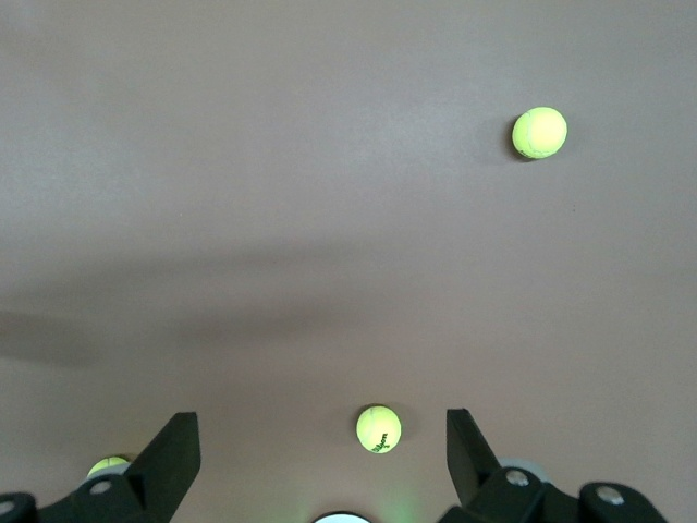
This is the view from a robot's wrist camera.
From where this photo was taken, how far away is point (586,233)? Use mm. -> About 616 millimeters from the camera.
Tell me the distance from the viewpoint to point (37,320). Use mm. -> Point (37,320) sits about 662 millimeters away.
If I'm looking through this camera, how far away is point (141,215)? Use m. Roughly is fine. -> I'd estimate 0.62 meters.
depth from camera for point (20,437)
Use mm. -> Roughly 706 millimeters from the viewpoint.
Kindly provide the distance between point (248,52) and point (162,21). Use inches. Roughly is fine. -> Around 5 inches, point to point.
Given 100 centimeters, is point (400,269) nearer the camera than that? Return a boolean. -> true
